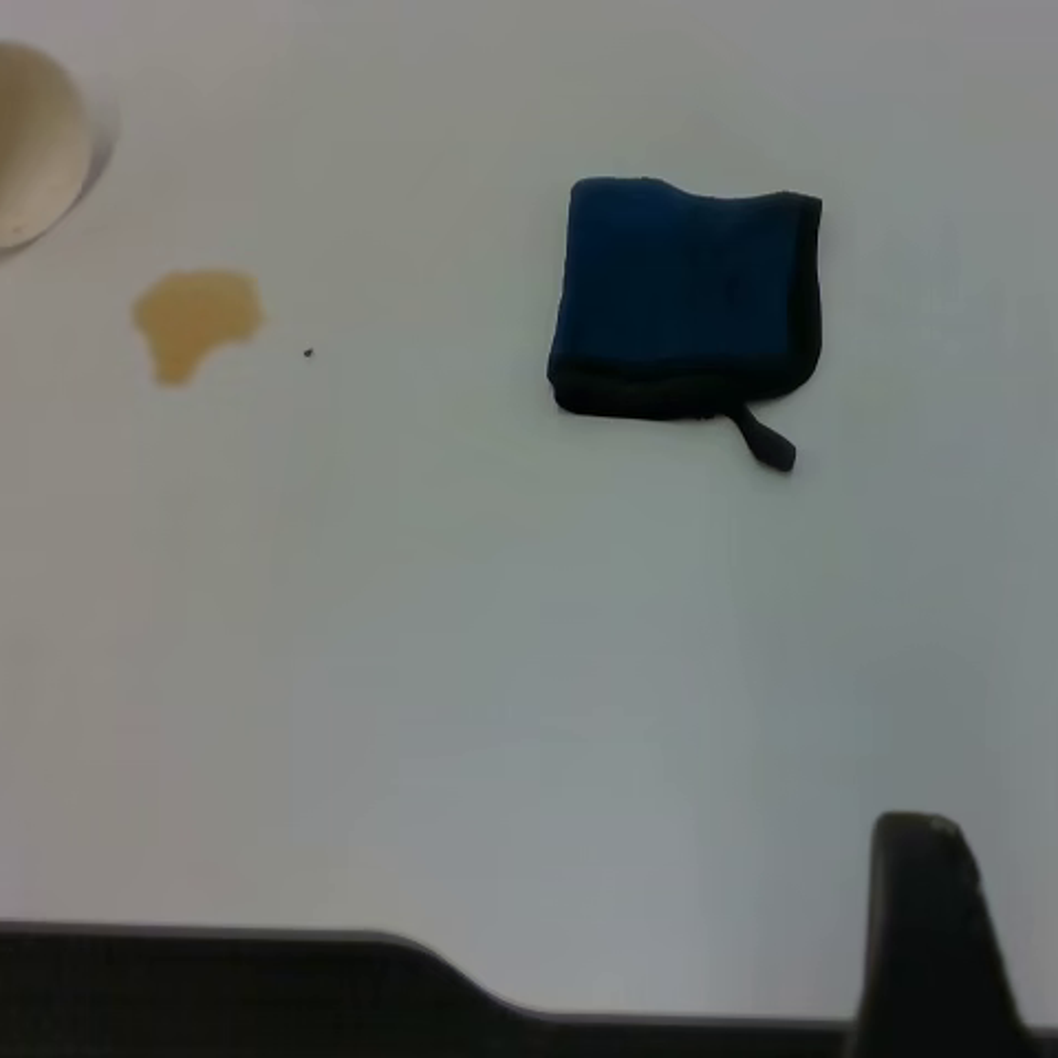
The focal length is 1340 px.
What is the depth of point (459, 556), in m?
0.525
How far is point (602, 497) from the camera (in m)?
0.537
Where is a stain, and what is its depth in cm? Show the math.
Position in the image: (192, 314)
Opposite edges: (150, 348), (249, 277)
Size in the image = √((249 − 150)² + (348 − 277)²) = 122 px
Physical size ≈ 5.2 cm
Distance = focal length × physical size ÷ size in the image = 1340 × 5.2 ÷ 122 = 57.1 cm
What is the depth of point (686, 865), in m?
0.464
